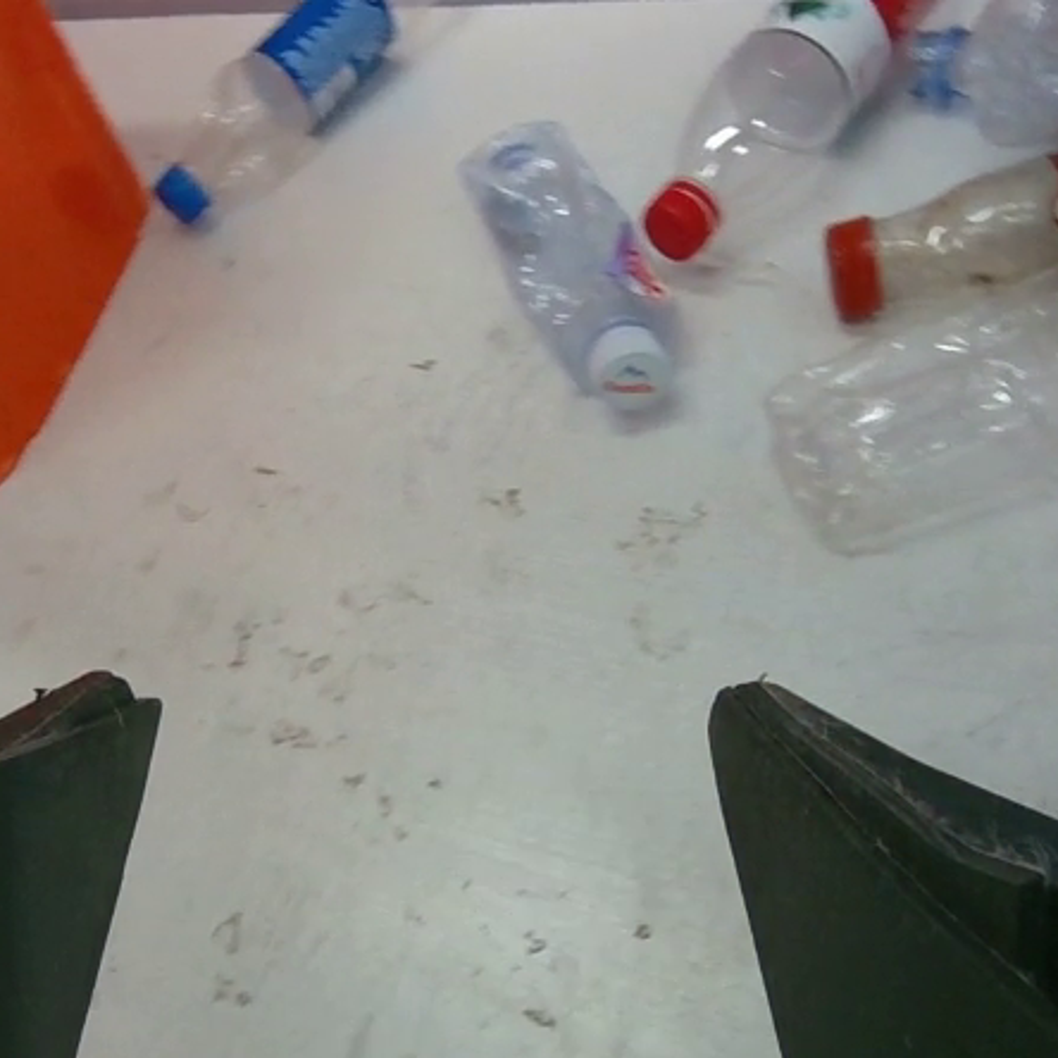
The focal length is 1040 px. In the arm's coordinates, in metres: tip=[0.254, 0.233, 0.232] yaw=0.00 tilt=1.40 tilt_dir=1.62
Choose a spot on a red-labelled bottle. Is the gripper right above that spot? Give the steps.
Red-labelled bottle: at (794, 82)
Spot straight below the gripper: (639, 963)
Offset right in the image ≈ 0.111 m
Offset up in the image ≈ 0.368 m
Image right, in the arm's axes = (cos(yaw), sin(yaw)) = (cos(0.00), sin(0.00)) = (1.000, 0.000)
Image up, in the arm's axes = (-sin(yaw), cos(yaw)) = (0.000, 1.000)
Move = offset right · image right + offset up · image up = 0.111 · (1.000, 0.000) + 0.368 · (0.000, 1.000) = (0.111, 0.368) m
Goal = tip + move = (0.254, 0.233) + (0.111, 0.368) = (0.365, 0.601) m
Distance to move = √(0.111² + 0.368²) = 0.384 m
Lined up (within 0.02 m)? 0.384 ≥ 0.02, so no
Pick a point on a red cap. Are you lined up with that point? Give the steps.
Red cap: at (682, 215)
Spot straight below the gripper: (639, 963)
Offset right in the image ≈ 0.052 m
Offset up in the image ≈ 0.300 m
Image right, in the arm's axes = (cos(yaw), sin(yaw)) = (cos(0.00), sin(0.00)) = (1.000, 0.000)
Image up, in the arm's axes = (-sin(yaw), cos(yaw)) = (0.000, 1.000)
Move = offset right · image right + offset up · image up = 0.052 · (1.000, 0.000) + 0.300 · (0.000, 1.000) = (0.052, 0.300) m
Goal = tip + move = (0.254, 0.233) + (0.052, 0.300) = (0.306, 0.533) m
Distance to move = √(0.052² + 0.300²) = 0.304 m
Lined up (within 0.02 m)? 0.304 ≥ 0.02, so no
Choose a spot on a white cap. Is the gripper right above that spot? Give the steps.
White cap: at (627, 363)
Spot straight below the gripper: (639, 963)
Offset right in the image ≈ 0.021 m
Offset up in the image ≈ 0.225 m
Image right, in the arm's axes = (cos(yaw), sin(yaw)) = (cos(0.00), sin(0.00)) = (1.000, 0.000)
Image up, in the arm's axes = (-sin(yaw), cos(yaw)) = (0.000, 1.000)
Move = offset right · image right + offset up · image up = 0.021 · (1.000, 0.000) + 0.225 · (0.000, 1.000) = (0.021, 0.225) m
Goal = tip + move = (0.254, 0.233) + (0.021, 0.225) = (0.275, 0.458) m
Distance to move = √(0.021² + 0.225²) = 0.226 m
Lined up (within 0.02 m)? 0.226 ≥ 0.02, so no
